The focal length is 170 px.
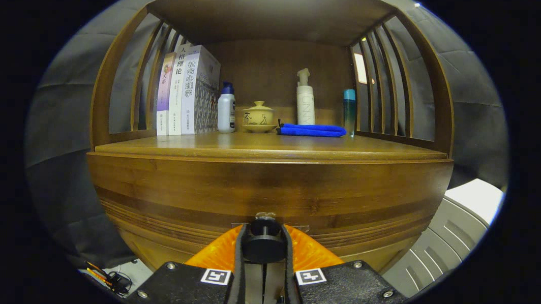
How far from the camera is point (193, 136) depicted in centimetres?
27.3

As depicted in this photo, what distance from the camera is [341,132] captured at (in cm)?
31.1

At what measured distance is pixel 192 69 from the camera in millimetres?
293

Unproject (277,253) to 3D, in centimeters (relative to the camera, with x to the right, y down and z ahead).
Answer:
(0.7, 9.0, 10.7)

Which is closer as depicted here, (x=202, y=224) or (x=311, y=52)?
(x=202, y=224)

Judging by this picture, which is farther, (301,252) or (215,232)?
(215,232)

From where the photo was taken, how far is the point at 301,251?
0.294 ft

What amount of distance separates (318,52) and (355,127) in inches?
11.84

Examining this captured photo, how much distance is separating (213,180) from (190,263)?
8.2 centimetres

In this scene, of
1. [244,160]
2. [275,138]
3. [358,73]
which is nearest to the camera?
[244,160]

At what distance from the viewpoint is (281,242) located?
4.25 inches

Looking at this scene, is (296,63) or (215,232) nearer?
(215,232)

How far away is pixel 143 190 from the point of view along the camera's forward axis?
0.139 m

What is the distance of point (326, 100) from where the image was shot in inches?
18.23

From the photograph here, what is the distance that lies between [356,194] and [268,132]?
0.278 m

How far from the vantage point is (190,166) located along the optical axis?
134 mm

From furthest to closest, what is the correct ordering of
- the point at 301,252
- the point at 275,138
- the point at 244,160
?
the point at 275,138 → the point at 244,160 → the point at 301,252

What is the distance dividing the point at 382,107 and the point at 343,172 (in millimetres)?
308

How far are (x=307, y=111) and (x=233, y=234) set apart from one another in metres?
0.355

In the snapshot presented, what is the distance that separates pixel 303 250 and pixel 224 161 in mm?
98

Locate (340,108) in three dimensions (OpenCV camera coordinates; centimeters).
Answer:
(21.8, -15.5, 46.6)

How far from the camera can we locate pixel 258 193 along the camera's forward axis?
0.446 ft

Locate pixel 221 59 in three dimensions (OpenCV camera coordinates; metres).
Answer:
(-0.152, -0.342, 0.440)
